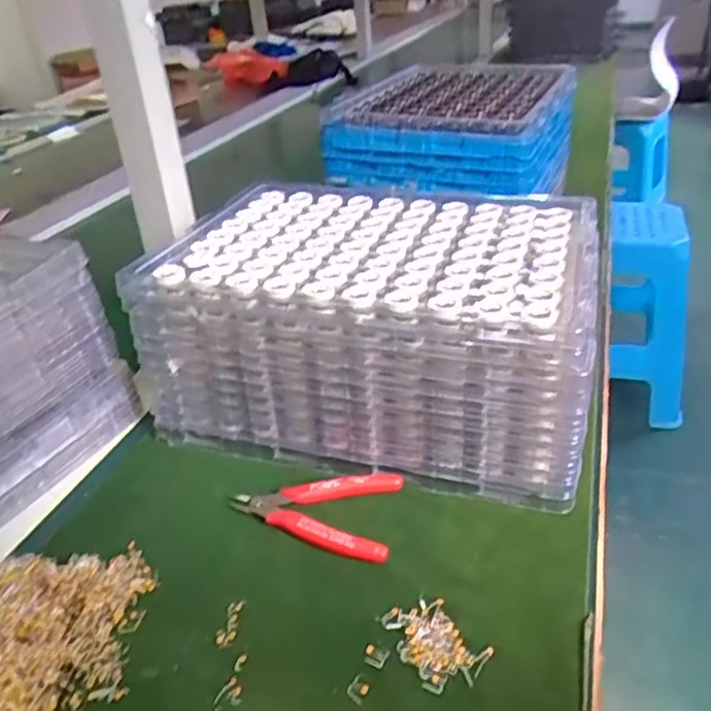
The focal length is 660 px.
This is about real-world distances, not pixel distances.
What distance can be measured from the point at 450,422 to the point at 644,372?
1281mm

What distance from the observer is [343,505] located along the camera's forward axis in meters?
0.493

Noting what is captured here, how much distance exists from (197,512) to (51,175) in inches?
45.24

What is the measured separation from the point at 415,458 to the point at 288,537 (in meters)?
0.110

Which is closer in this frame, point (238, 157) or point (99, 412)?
point (99, 412)

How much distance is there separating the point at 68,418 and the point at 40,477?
51 mm

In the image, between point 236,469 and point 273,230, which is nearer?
point 236,469

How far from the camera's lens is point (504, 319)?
0.438 metres

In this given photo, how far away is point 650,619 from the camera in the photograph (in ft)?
4.256

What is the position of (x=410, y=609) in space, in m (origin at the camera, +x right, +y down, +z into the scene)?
(0.035, 0.161, 0.420)

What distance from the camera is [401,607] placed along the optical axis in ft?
1.382

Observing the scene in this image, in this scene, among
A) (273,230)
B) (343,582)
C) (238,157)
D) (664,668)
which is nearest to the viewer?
(343,582)

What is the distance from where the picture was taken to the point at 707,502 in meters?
1.486

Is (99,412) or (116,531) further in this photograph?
(99,412)

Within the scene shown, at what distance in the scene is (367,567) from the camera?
0.447m

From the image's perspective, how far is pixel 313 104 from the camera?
2069mm

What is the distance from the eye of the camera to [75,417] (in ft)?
1.796

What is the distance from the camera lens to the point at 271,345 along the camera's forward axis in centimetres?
49.6

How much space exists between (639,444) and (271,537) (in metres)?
1.311

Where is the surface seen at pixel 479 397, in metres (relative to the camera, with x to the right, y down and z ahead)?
(0.085, 0.028, 0.453)

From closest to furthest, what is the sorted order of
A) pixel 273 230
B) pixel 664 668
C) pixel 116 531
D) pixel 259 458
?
1. pixel 116 531
2. pixel 259 458
3. pixel 273 230
4. pixel 664 668

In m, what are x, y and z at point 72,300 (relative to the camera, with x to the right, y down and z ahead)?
(-0.222, -0.043, 0.523)

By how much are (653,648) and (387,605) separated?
107.0 centimetres
